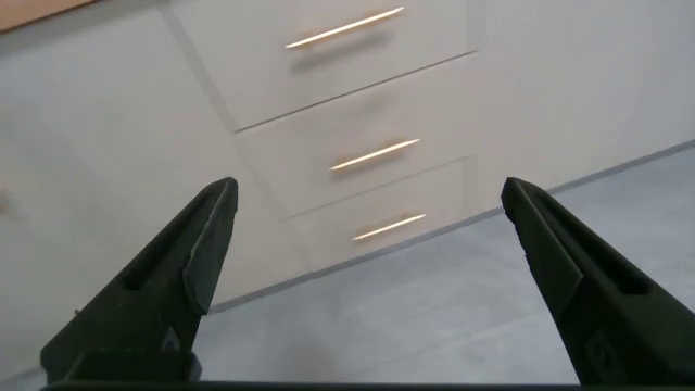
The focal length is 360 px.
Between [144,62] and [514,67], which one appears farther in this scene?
[514,67]

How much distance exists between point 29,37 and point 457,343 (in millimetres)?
853

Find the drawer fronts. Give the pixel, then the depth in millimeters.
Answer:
[358, 98], 569 millimeters

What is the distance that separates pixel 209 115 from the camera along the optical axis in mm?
515

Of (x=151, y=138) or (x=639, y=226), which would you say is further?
(x=639, y=226)

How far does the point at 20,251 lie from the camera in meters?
0.58

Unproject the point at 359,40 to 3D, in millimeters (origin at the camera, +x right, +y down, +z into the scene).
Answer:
(21, -218, 503)

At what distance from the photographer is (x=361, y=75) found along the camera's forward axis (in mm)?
541

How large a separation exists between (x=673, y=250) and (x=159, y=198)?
1.07 meters

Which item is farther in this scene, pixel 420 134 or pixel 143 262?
pixel 420 134

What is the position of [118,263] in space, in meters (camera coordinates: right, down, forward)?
(-0.430, 0.132, 0.669)

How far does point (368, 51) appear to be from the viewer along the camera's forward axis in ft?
1.70

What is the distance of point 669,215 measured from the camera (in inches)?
32.58

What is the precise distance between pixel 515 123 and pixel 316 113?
0.42 m

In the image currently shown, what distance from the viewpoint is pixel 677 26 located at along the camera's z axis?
2.154 feet

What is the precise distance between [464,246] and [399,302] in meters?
0.22

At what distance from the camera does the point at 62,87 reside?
0.43 m

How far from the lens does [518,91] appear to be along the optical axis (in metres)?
0.66
